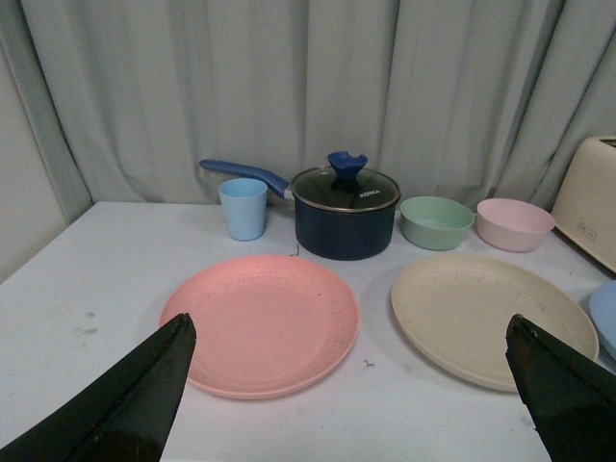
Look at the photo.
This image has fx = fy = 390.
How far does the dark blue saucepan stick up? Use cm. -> 13.4 centimeters
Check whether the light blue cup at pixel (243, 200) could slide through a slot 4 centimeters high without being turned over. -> no
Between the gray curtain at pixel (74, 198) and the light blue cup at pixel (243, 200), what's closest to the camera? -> the light blue cup
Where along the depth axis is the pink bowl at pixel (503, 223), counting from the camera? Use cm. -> 67.8 centimeters
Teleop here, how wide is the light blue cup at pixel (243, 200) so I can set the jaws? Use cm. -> 6.4 centimeters
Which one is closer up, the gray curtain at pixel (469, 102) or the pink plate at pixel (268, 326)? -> the pink plate
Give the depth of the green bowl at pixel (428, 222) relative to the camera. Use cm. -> 67.9 centimeters
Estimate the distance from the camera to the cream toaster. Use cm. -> 60.2 centimeters
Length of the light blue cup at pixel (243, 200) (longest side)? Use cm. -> 10.2 centimeters
